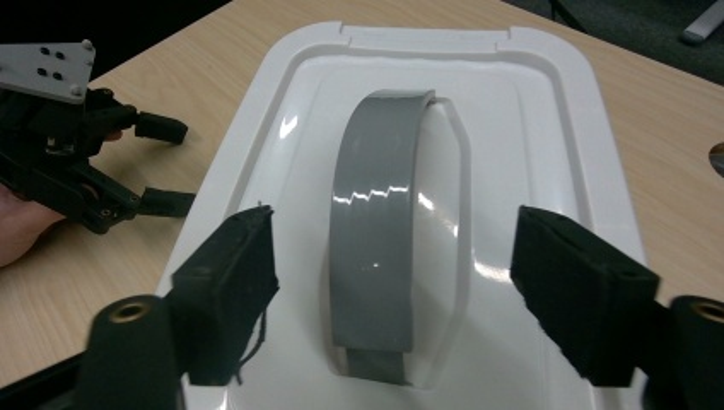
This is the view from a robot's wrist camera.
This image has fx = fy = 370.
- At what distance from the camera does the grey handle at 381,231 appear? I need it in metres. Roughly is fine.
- 0.11 metres.
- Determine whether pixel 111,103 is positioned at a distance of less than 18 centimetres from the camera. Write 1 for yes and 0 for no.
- 0
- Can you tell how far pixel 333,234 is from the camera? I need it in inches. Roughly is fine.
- 4 inches.
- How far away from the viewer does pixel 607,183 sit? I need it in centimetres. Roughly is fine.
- 14 centimetres.
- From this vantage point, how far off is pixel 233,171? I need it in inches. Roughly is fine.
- 7 inches.
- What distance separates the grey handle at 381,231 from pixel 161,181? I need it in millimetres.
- 291 millimetres.
